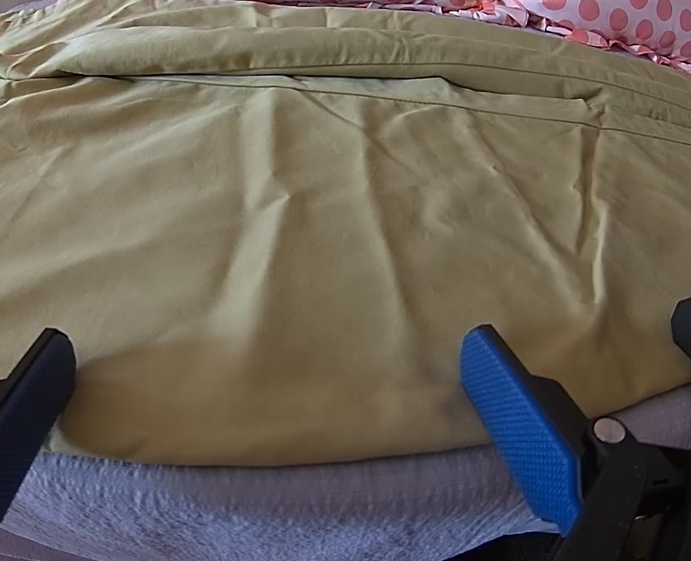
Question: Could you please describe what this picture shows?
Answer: A gripper with two jaws is positioned over a wrinkled khaki-coloured cloth lying on a pale greyish-lilac fabric, with a pink polka-dotted frilly item in the background.

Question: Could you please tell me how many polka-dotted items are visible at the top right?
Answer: There is one polka-dotted item at the top right.

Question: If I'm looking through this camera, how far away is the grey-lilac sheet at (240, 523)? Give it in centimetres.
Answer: about 9.6 centimeters

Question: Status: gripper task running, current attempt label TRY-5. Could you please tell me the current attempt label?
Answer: The current attempt label is TRY-5.

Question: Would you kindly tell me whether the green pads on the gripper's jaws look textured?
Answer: The gripper's pads are actually blue rather than green, and they do look textured.

